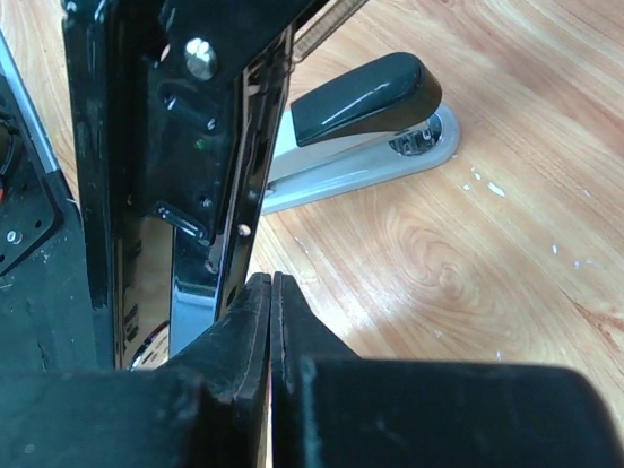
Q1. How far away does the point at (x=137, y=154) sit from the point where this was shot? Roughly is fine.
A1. 103 mm

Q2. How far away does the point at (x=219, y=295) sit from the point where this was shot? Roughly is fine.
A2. 131 mm

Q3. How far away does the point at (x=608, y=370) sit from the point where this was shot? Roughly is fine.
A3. 206 mm

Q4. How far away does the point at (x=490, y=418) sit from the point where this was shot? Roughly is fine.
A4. 33 mm

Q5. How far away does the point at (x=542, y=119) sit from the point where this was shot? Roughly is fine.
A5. 245 mm

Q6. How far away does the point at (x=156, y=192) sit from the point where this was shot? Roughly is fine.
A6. 110 mm

